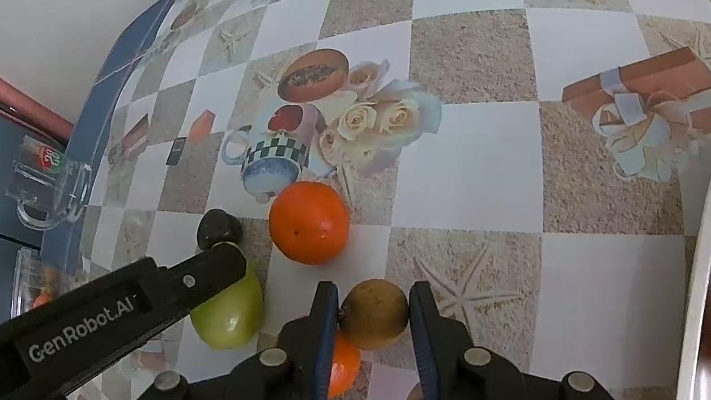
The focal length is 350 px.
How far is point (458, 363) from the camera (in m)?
0.076
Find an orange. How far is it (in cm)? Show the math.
Pixel: (309, 218)
Edge pixels: (309, 181), (309, 264)
Apparent size = 264 - 181 = 83 px
Actual size ≈ 3.6 cm
Distance from the camera = focal length * actual size / apparent size = 350 * 3.6 / 83 = 15.2 cm
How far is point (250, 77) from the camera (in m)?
0.239
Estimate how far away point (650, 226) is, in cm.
10.9
